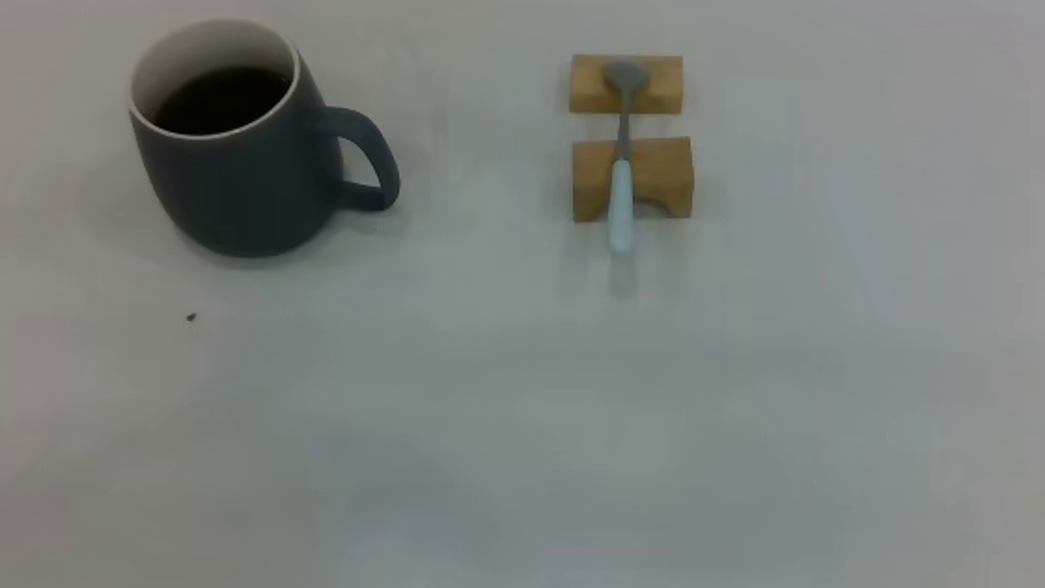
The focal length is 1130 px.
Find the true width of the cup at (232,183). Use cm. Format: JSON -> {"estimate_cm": 9.0}
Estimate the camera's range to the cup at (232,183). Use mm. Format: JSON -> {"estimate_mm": 532}
